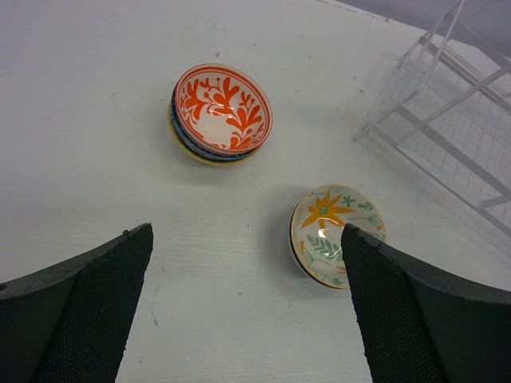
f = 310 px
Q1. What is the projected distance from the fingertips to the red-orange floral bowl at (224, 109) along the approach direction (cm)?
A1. 26.6

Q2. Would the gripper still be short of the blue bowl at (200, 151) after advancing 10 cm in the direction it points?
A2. yes

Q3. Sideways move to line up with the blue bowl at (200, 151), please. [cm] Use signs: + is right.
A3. -5.8

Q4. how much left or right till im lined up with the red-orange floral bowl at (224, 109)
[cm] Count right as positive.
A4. -3.6

